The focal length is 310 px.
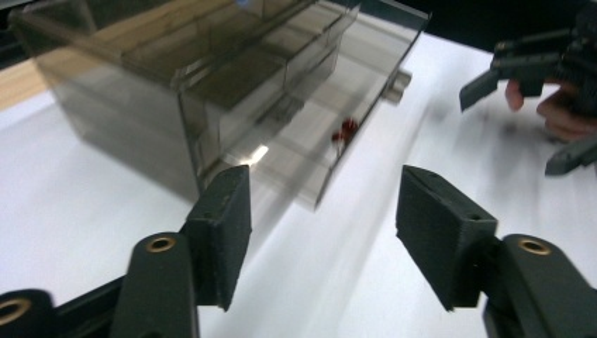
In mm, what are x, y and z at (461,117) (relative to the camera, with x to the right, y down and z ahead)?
(179, -57, 335)

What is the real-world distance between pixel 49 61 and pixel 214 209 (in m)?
0.19

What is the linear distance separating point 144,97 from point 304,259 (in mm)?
141

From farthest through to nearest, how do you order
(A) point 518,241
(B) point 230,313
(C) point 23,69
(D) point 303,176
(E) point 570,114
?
(C) point 23,69 > (E) point 570,114 > (B) point 230,313 > (D) point 303,176 > (A) point 518,241

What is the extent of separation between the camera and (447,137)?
0.31m

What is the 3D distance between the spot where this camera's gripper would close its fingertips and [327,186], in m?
0.03

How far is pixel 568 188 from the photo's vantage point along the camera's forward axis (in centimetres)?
28.4

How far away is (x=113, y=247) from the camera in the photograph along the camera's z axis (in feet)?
0.65

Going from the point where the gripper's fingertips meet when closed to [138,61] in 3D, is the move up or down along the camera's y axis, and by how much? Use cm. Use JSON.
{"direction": "up", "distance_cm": 6.4}

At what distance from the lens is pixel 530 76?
10.75 inches

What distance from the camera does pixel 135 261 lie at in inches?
2.38

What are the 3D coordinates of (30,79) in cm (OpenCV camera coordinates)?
(-27.4, -9.2, 31.0)

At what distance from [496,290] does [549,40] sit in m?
0.29

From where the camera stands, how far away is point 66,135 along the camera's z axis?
0.25 metres

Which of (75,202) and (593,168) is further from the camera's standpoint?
(593,168)

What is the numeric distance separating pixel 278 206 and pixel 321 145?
0.259 ft

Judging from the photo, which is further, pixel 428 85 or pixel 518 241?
pixel 428 85

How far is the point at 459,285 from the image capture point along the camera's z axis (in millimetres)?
73

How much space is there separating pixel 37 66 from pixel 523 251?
273 millimetres

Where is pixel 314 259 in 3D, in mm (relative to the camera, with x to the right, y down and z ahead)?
(11, 63, 211)

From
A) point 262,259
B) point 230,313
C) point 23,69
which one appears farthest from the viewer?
point 23,69

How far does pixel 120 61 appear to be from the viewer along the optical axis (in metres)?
0.16

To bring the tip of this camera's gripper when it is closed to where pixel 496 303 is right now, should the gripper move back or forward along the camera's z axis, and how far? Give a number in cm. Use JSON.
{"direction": "back", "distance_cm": 4.7}

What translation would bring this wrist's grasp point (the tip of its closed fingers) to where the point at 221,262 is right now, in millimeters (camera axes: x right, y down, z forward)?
(-28, 15, -42)

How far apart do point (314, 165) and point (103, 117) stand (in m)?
0.16

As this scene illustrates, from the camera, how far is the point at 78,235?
201 millimetres

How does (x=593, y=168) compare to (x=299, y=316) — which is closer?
(x=299, y=316)
